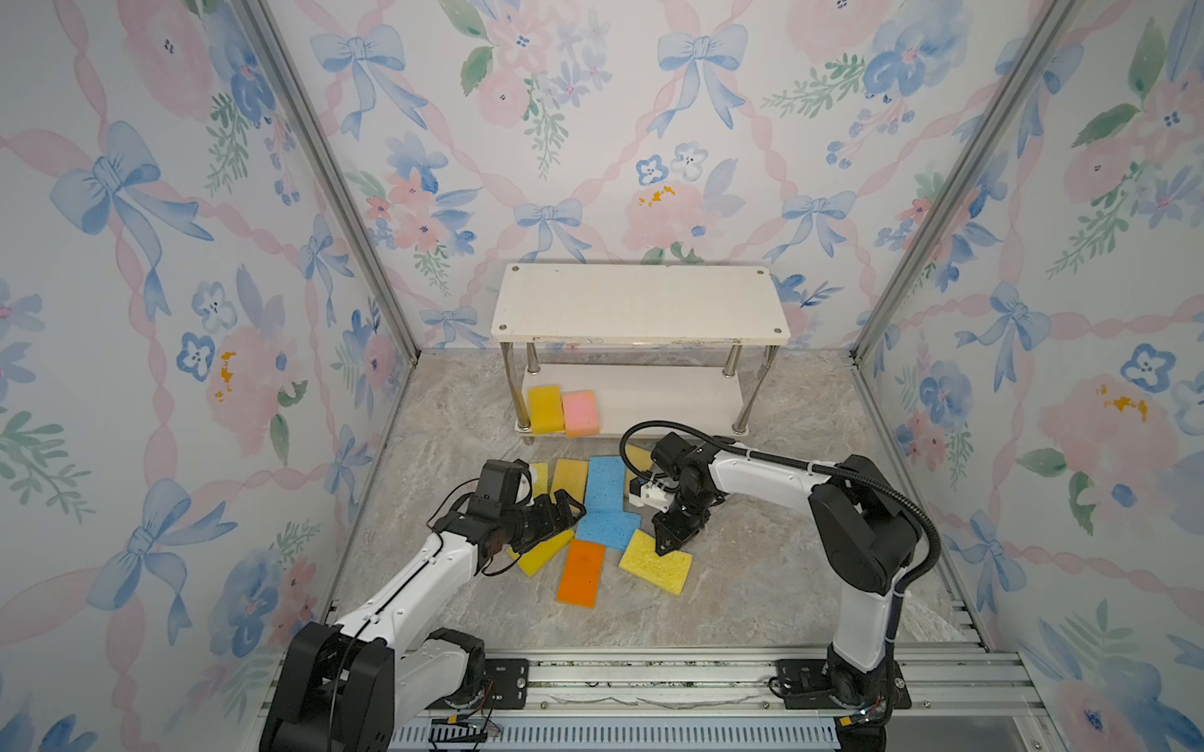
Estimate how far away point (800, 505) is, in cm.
56.5
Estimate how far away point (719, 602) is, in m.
0.84
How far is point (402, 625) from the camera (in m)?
0.46
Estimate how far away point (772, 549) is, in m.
0.90
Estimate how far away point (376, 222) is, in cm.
98.3
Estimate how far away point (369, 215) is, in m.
0.97
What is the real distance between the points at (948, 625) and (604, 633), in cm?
60.2
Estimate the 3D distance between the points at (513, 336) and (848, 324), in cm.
89.4
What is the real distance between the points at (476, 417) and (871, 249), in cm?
97.4
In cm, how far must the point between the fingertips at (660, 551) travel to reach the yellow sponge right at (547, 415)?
35.7
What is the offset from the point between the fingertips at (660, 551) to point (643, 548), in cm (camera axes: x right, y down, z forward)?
-3.2, -0.9, -0.6
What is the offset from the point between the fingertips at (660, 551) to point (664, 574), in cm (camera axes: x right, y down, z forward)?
0.4, 3.3, -2.8
